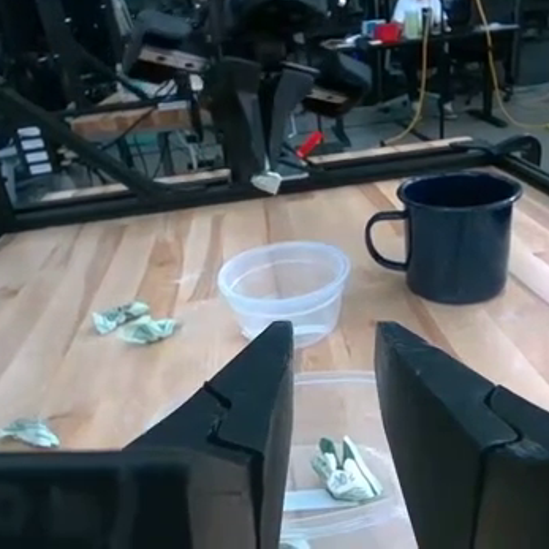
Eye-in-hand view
Measured against the claw, the black mug lies right.
Relative to the end effector, the handle falls on the right.
Along the gripper's pointing direction, the handle lies ahead of the fingertips by 0.345 m.
